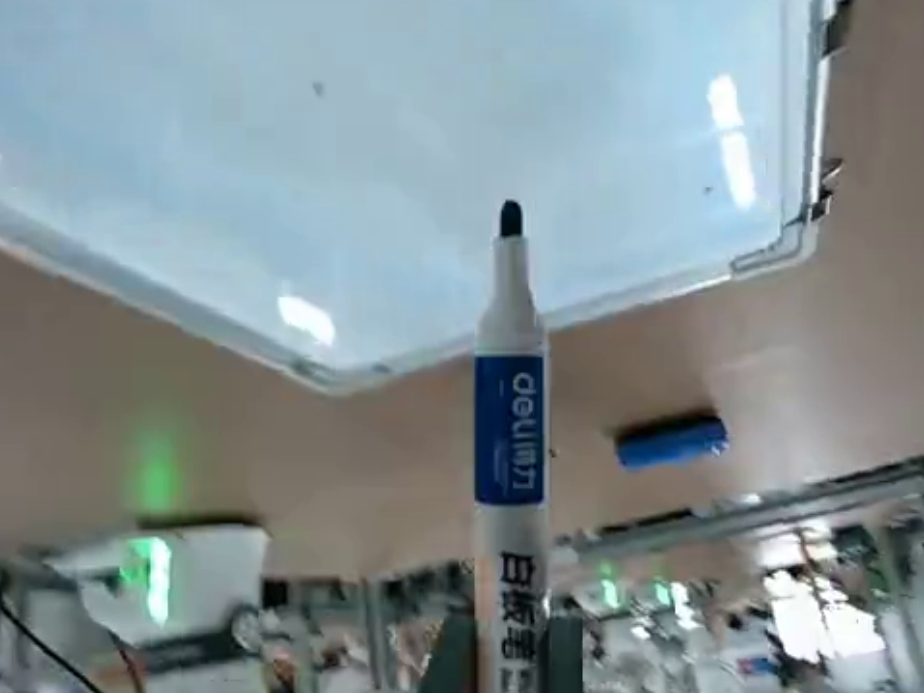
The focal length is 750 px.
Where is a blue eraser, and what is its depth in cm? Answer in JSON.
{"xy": [681, 441], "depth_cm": 73.7}
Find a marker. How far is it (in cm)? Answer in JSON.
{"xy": [510, 346], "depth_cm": 14.1}
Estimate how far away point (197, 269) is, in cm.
31.8
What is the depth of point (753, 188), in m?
0.334
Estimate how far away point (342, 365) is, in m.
0.443
